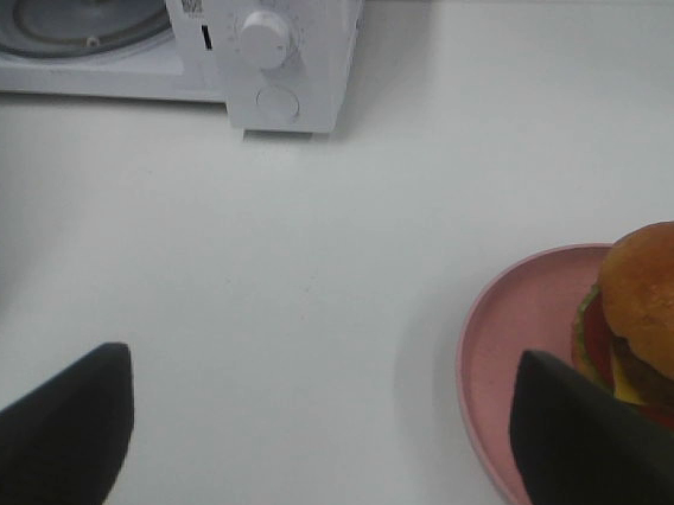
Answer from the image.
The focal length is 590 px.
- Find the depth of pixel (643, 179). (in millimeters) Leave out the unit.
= 461
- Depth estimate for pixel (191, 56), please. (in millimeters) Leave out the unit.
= 462
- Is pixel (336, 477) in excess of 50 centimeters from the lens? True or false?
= false
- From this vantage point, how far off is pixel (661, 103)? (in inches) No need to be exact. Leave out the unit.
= 20
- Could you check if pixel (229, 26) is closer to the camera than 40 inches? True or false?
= true
